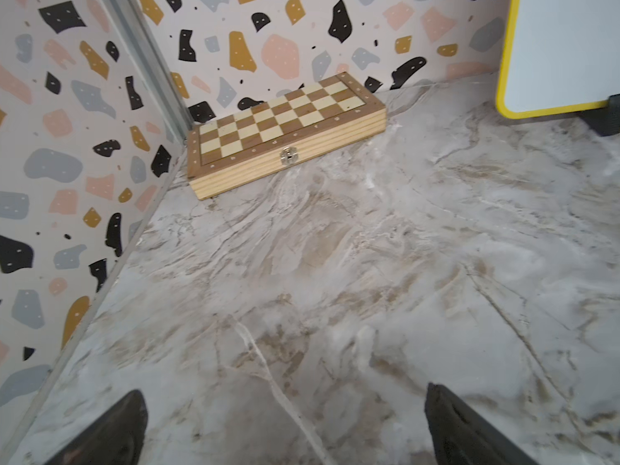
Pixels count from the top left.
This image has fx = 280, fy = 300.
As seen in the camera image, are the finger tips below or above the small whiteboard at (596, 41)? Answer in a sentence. In the camera image, the finger tips are below the small whiteboard at (596, 41).
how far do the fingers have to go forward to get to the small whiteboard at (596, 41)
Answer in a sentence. The forward offset of the small whiteboard at (596, 41) from the gripper's fingertips along the approach axis is 22.1 cm.
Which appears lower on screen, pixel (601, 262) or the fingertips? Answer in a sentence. The fingertips are lower in the picture.
